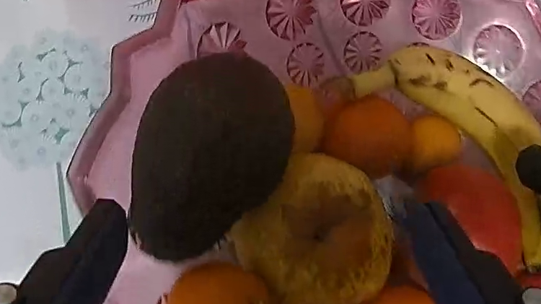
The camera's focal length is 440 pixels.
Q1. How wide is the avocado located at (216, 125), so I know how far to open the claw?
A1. 2.2 inches

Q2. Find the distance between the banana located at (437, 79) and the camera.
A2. 8.4 inches

